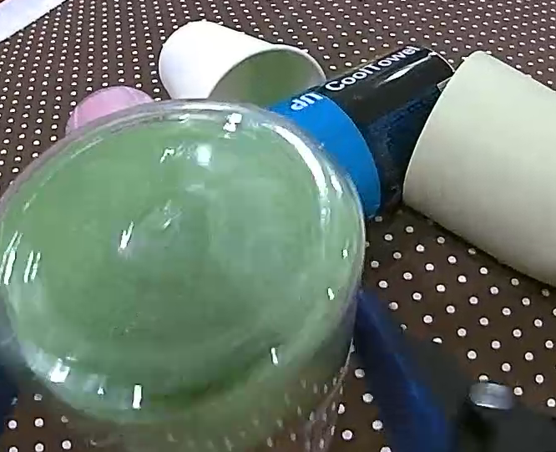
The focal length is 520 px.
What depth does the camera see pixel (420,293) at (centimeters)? Depth: 20.9 centimeters.
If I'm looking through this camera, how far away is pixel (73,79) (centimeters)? It's about 32.8 centimeters away.
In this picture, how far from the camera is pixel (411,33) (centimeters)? Depth: 34.0 centimeters.
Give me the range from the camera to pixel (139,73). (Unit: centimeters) It's 32.5 centimeters away.
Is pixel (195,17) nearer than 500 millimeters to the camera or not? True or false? True
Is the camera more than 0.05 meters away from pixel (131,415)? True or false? True
